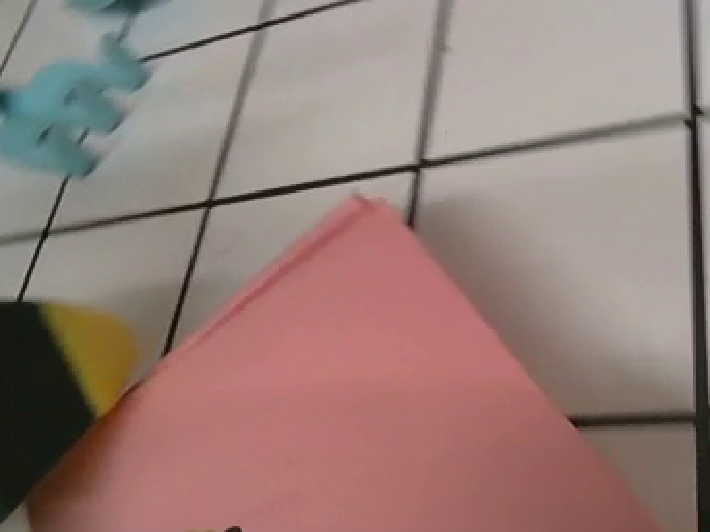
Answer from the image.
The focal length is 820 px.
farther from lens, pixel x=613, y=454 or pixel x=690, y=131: Pixel x=690, y=131.
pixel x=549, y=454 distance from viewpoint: 7 in.
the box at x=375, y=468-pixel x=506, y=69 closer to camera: The box at x=375, y=468.
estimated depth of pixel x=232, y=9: 17 in.
